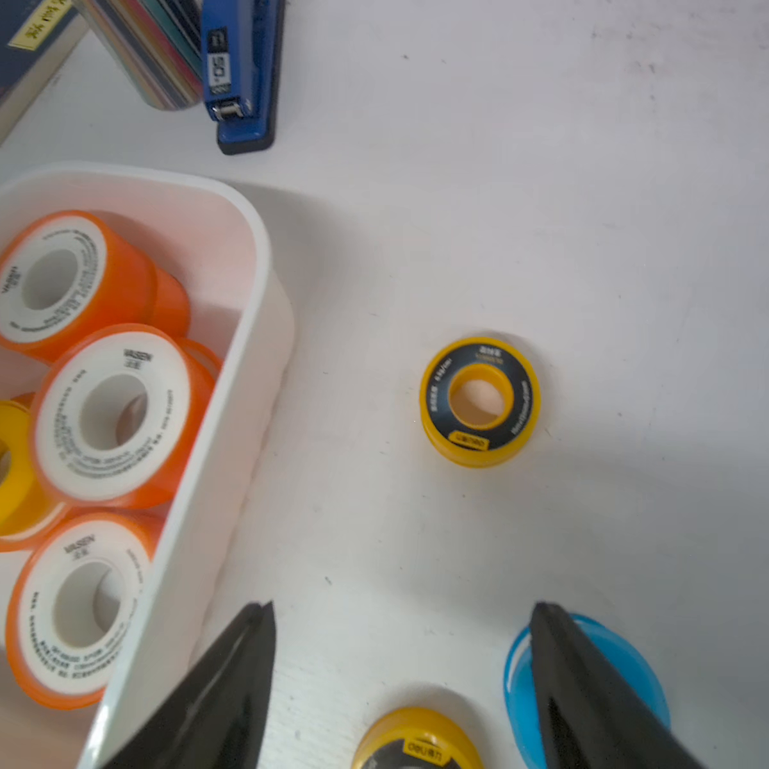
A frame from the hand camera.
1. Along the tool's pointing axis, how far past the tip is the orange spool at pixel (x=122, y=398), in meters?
Approximately 0.10 meters.
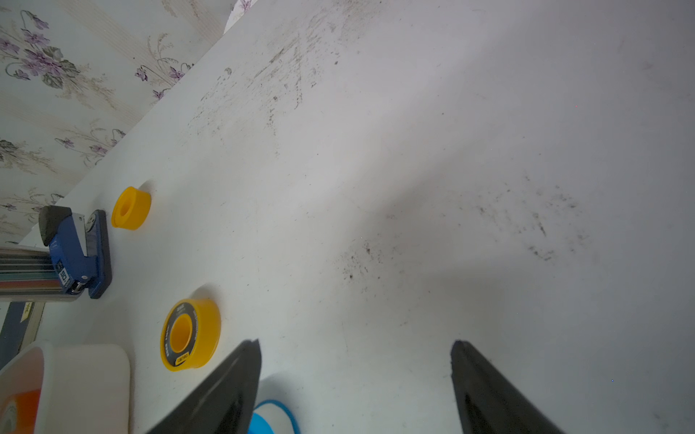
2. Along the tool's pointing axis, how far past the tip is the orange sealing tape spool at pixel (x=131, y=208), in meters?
Approximately 0.23 meters.
